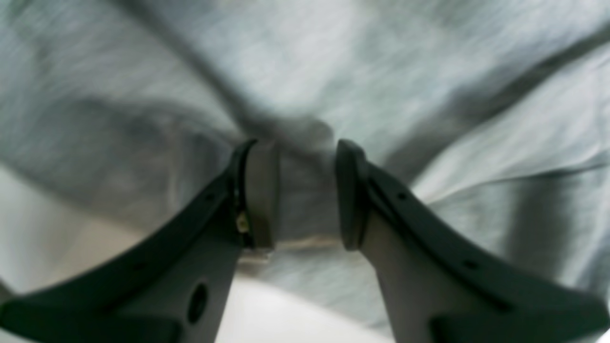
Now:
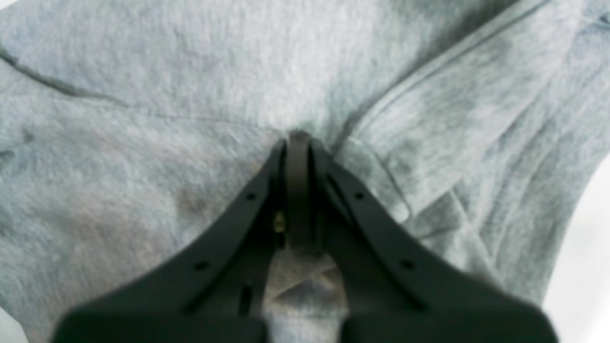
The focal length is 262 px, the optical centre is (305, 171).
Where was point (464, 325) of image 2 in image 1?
on the gripper
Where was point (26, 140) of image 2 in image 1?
out of view
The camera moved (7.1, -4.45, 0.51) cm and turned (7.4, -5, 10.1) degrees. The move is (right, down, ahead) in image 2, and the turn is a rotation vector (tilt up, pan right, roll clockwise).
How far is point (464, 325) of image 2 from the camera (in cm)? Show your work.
Match in image 1: it moves with the camera, so can't triangulate
Estimated depth ≈ 4.0 cm
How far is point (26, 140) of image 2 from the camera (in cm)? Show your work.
Match in image 1: out of view, so can't triangulate
Estimated depth ≈ 12.0 cm
